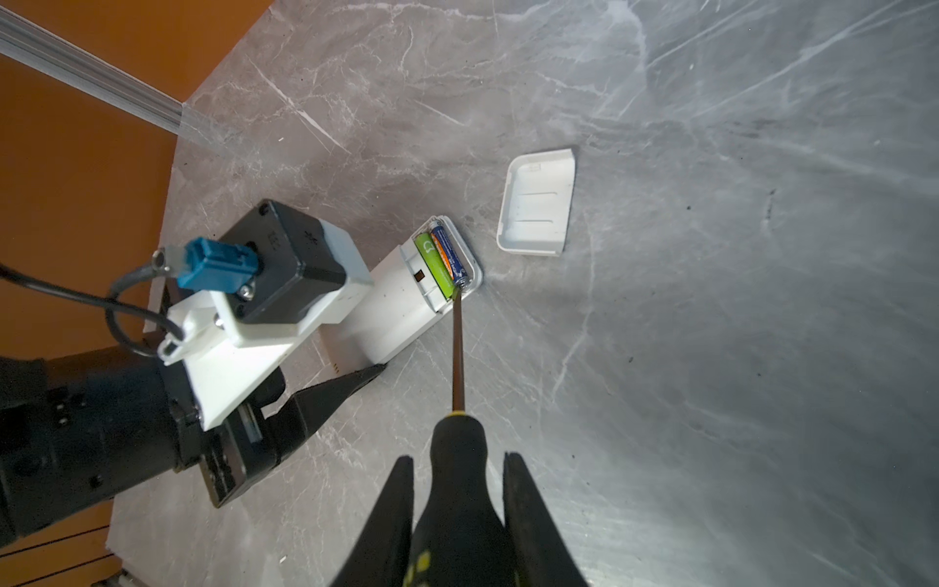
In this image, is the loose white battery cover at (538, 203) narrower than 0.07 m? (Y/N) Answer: Y
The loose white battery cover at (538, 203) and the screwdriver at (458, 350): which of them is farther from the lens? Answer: the loose white battery cover
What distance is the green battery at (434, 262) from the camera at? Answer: 20.9 cm
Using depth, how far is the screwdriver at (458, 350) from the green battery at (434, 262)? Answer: 7.7 cm
